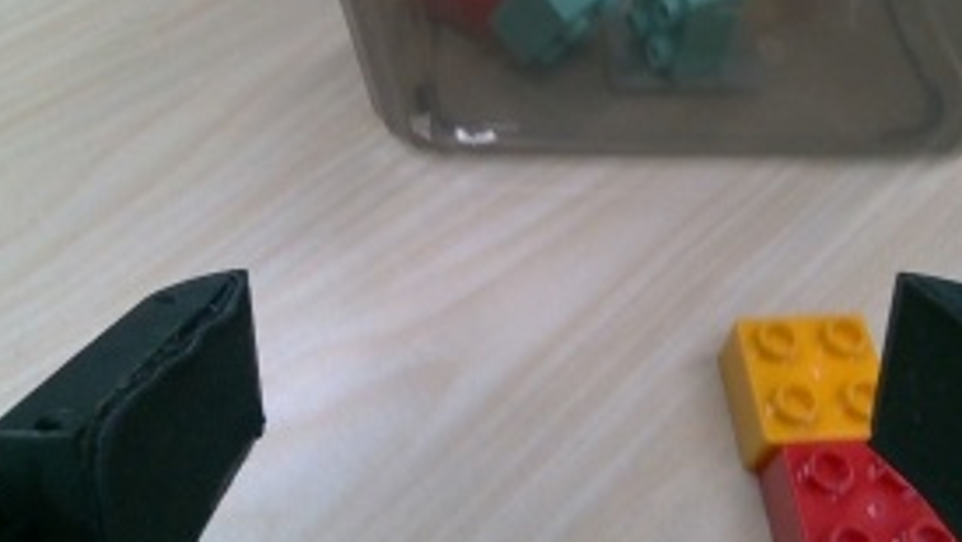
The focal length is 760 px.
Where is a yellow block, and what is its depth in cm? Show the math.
Pixel: (802, 365)
Edge pixels: (789, 320), (816, 439)
Size in the image = √((816 - 789)² + (439 - 320)²) = 122 px
True size ≈ 2.8 cm
Distance from the camera = focal length × true size / size in the image = 760 × 2.8 / 122 = 17.4 cm
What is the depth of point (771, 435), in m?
0.169
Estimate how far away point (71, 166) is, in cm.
24.0
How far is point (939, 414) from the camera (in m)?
0.084
